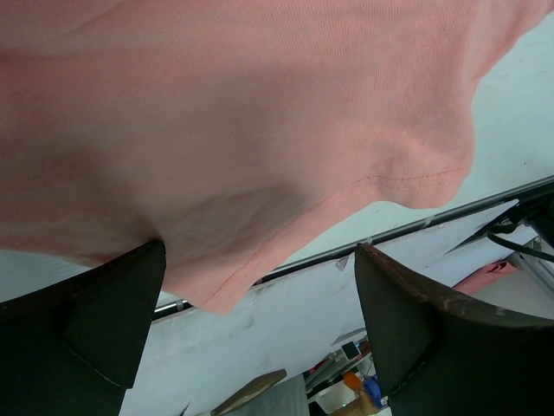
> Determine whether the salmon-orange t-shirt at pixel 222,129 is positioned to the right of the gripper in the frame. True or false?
false
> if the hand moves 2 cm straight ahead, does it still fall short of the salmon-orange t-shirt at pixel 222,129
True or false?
false
